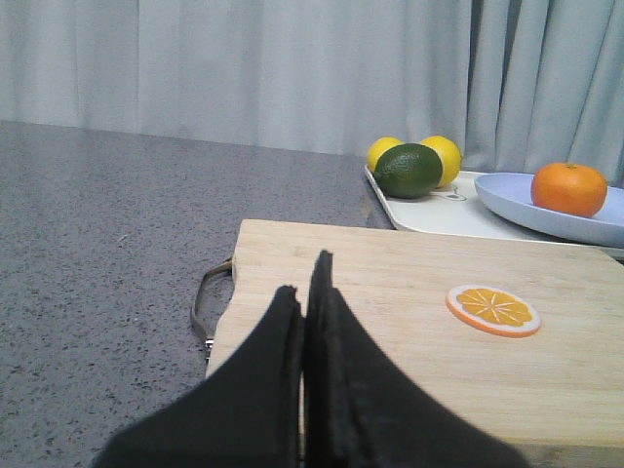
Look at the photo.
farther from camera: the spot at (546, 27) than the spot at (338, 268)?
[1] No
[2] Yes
[2] Yes
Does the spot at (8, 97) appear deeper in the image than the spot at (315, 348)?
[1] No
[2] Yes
[2] Yes
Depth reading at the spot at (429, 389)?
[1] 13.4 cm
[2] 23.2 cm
[2] 23.2 cm
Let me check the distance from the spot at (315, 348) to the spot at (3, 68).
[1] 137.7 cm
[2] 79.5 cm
[2] 79.5 cm
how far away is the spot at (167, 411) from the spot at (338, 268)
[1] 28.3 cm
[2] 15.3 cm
[1] 28.3 cm
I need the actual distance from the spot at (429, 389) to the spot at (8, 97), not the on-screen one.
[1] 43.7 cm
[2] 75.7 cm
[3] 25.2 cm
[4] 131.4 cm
[2] 75.7 cm
